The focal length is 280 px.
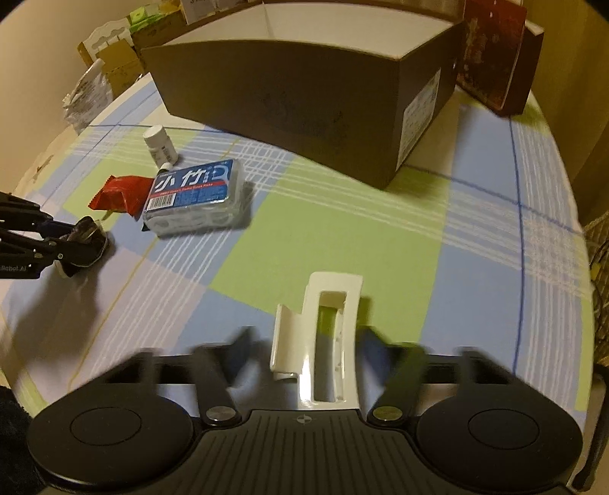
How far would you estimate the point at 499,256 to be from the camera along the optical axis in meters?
0.184

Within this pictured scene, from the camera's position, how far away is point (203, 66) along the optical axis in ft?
0.726

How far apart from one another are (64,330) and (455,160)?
0.414 m

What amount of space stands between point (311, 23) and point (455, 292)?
1.448 feet

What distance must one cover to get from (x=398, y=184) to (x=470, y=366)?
19.0cm

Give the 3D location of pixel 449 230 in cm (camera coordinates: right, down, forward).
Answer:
(11.5, -2.4, 20.1)

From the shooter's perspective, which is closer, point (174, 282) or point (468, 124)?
point (174, 282)

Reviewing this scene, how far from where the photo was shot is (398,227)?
0.683ft

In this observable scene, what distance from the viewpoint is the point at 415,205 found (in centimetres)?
21.7

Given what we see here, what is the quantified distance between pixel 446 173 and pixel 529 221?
93 millimetres

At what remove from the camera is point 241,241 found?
21.7 cm

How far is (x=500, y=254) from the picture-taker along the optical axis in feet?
0.607

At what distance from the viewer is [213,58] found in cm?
20.4

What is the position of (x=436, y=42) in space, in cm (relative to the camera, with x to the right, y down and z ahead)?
(10.9, -17.7, 16.0)

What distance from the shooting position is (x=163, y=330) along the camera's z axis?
184 millimetres

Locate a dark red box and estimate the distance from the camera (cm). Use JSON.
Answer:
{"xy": [495, 57], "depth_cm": 22.0}

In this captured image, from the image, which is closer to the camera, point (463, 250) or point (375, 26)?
point (463, 250)

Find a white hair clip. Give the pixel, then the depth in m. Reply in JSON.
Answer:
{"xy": [335, 284], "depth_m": 0.141}
